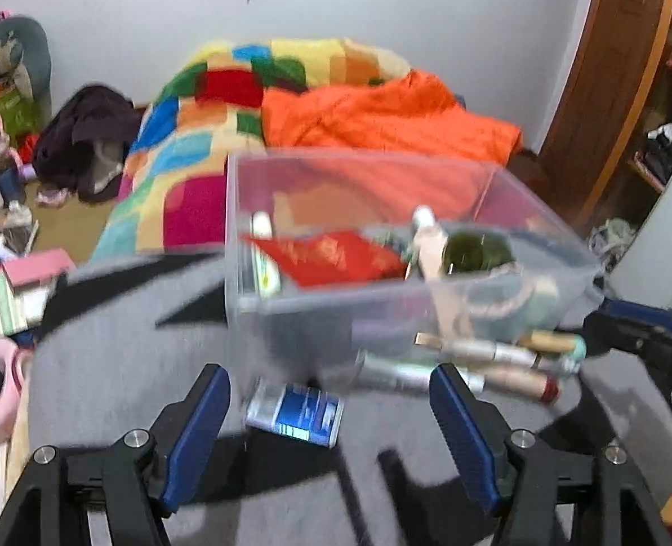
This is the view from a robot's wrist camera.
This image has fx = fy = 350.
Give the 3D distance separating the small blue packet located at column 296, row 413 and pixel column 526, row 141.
Just about 267.9cm.
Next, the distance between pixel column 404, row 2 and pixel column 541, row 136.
The distance is about 145.6cm.
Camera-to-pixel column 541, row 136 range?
I'd estimate 210.5cm.
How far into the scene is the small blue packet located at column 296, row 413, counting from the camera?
The depth is 17.1cm.
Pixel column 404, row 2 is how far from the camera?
Its depth is about 132.1cm.
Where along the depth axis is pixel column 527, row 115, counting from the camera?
Close to 198.5cm.
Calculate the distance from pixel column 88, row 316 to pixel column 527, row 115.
Approximately 261.3cm.
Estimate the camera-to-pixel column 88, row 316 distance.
I'd say 20.0cm.
